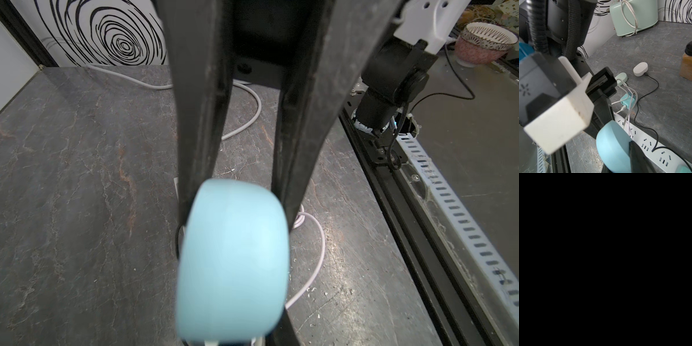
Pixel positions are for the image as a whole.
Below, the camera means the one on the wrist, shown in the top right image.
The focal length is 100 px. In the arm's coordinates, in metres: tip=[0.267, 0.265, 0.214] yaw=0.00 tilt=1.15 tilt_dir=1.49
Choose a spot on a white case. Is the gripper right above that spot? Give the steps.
White case: at (640, 69)
Spot straight below the gripper: (607, 141)
Error right in the picture ≈ 0.174 m
Error up in the picture ≈ 0.302 m
Picture right, in the arm's axes = (cos(yaw), sin(yaw)) = (cos(0.00), sin(0.00)) = (1.000, 0.000)
Picture up, in the arm's axes = (-sin(yaw), cos(yaw)) = (0.000, 1.000)
Move = error right · picture right + error up · picture up = 0.174 · (1.000, 0.000) + 0.302 · (0.000, 1.000) = (0.174, 0.302) m
New position = tip + move = (0.267, 0.265) + (0.174, 0.302) = (0.441, 0.567) m
Length of the move = √(0.174² + 0.302²) = 0.349 m
Lined up (within 0.02 m)? 0.349 ≥ 0.02, so no
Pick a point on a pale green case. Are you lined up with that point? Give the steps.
Pale green case: at (621, 77)
Spot straight below the gripper: (607, 141)
Error right in the picture ≈ 0.088 m
Error up in the picture ≈ 0.261 m
Picture right, in the arm's axes = (cos(yaw), sin(yaw)) = (cos(0.00), sin(0.00)) = (1.000, 0.000)
Picture up, in the arm's axes = (-sin(yaw), cos(yaw)) = (0.000, 1.000)
Move = error right · picture right + error up · picture up = 0.088 · (1.000, 0.000) + 0.261 · (0.000, 1.000) = (0.088, 0.261) m
New position = tip + move = (0.267, 0.265) + (0.088, 0.261) = (0.355, 0.526) m
Length of the move = √(0.088² + 0.261²) = 0.275 m
Lined up (within 0.02 m)? 0.275 ≥ 0.02, so no
